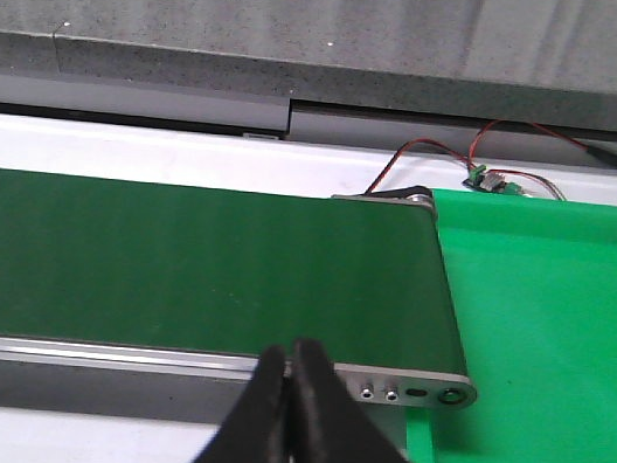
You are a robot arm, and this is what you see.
Verify: the point at <545, 62> has smaller depth from the camera than the point at <511, 292>.
Answer:
No
Range to the point at <167, 318>? Tell me briefly.
Answer:
Roughly 32.8 cm from the viewpoint.
Is the distance from the camera to the point at <557, 253> greater than the distance to the point at <555, 161>?
Answer:
No
If I drew a straight line from the point at <59, 28> to the point at <557, 253>, how long would it be? Answer in a sentence.
Answer:
I get 49.4 cm.
How far is the point at <59, 28> from where the picture was taken? Tell me briefly.
Answer:
About 53.7 cm.
what is distance of the point at <8, 52> to the camera
Tell me briefly.
Answer:
53.5 cm from the camera.
